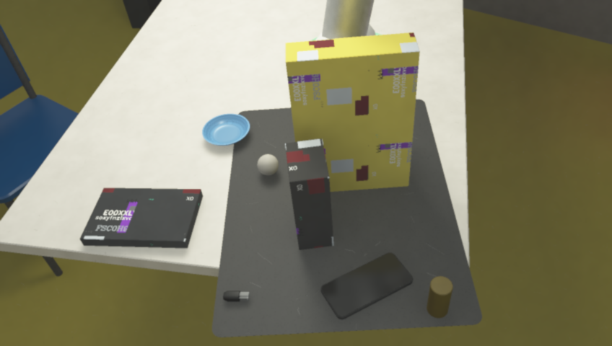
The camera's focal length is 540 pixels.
Camera-wise, the point at column 306, row 240 or the cylinder at column 439, row 296, which is closer?
A) the point at column 306, row 240 B) the cylinder at column 439, row 296
B) the cylinder at column 439, row 296
What distance is the bowl at column 225, row 129 from the camera at?
A) 23 in B) 47 in C) 33 in
B) 47 in
What is the true 3D distance from the box at column 356, row 105 to the bowl at column 225, row 129?
A) 4 in B) 15 in C) 29 in D) 8 in
B) 15 in
Which is the more distant of the point at column 442, row 133 and the box at column 356, row 105?
A) the point at column 442, row 133 B) the box at column 356, row 105
A) the point at column 442, row 133
I'd like to know which is nearer the camera: the point at column 346, row 215 or the point at column 491, row 87.
A) the point at column 491, row 87 B) the point at column 346, row 215
B) the point at column 346, row 215
Which has the larger depth value, the point at column 313, row 159 or the point at column 166, row 202?
A) the point at column 166, row 202 B) the point at column 313, row 159
A) the point at column 166, row 202
